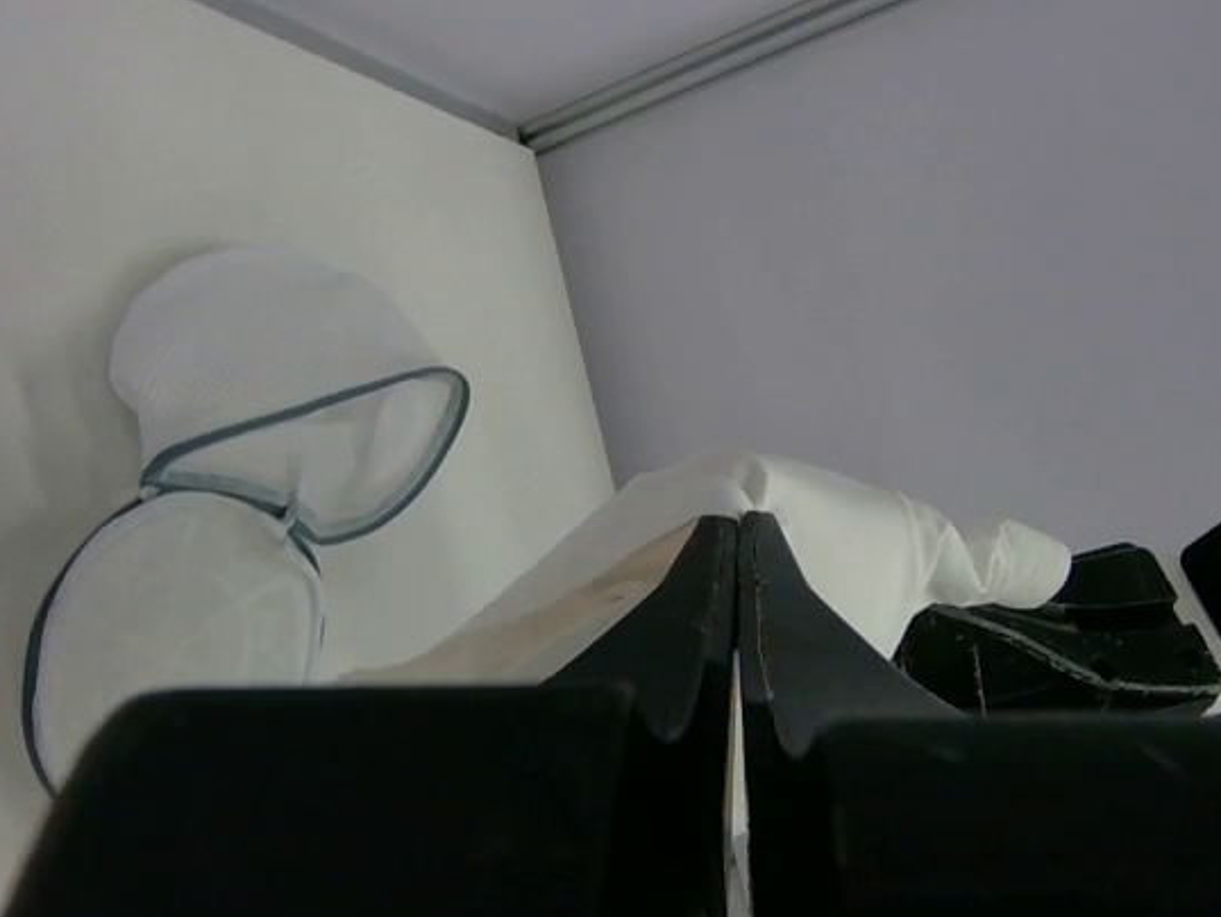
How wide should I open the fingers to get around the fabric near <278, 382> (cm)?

19.7 cm.

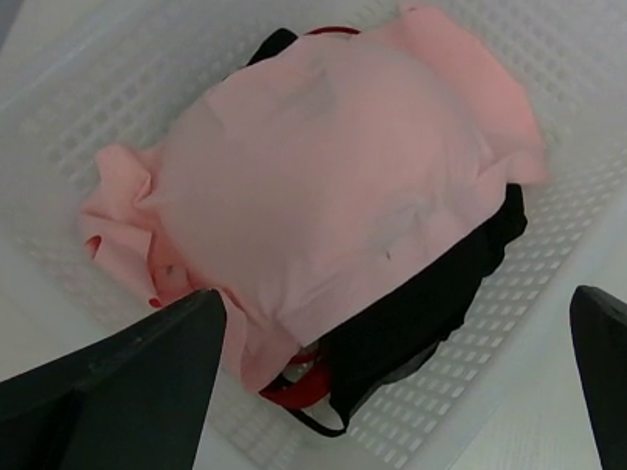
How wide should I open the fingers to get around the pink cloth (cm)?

13.3 cm.

